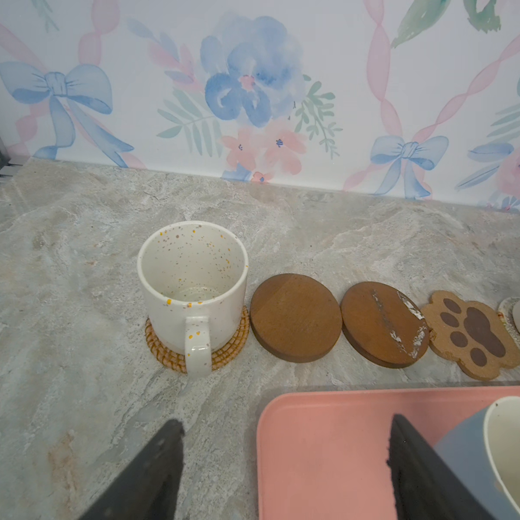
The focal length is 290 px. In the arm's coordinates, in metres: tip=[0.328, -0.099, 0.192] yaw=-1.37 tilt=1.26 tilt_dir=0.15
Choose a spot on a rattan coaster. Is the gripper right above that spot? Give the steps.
Rattan coaster: pixel (170, 358)
Spot straight below the gripper: (242, 512)
Offset right in the image: about -0.081 m
Offset up in the image: about 0.108 m
Image right, in the arm's axes = (cos(yaw), sin(yaw)) = (cos(-1.37), sin(-1.37)) = (0.199, -0.980)
Image up, in the arm's axes = (-sin(yaw), cos(yaw)) = (0.980, 0.199)
Move = offset right * image right + offset up * image up = -0.081 * (0.199, -0.980) + 0.108 * (0.980, 0.199) = (0.090, 0.101) m
Target = tip + move = (0.328, -0.099) + (0.090, 0.101) = (0.418, 0.002) m
Distance to move = sqrt(0.090^2 + 0.101^2) = 0.135 m
Lined up (within 0.02 m)? 0.135 >= 0.02, so no
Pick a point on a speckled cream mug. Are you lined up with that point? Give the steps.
Speckled cream mug: pixel (190, 257)
Spot straight below the gripper: (242, 512)
Offset right in the image: about -0.075 m
Offset up in the image: about 0.180 m
Image right, in the arm's axes = (cos(yaw), sin(yaw)) = (cos(-1.37), sin(-1.37)) = (0.199, -0.980)
Image up, in the arm's axes = (-sin(yaw), cos(yaw)) = (0.980, 0.199)
Move = offset right * image right + offset up * image up = -0.075 * (0.199, -0.980) + 0.180 * (0.980, 0.199) = (0.161, 0.109) m
Target = tip + move = (0.328, -0.099) + (0.161, 0.109) = (0.489, 0.010) m
Distance to move = sqrt(0.161^2 + 0.109^2) = 0.194 m
Lined up (within 0.02 m)? 0.194 >= 0.02, so no
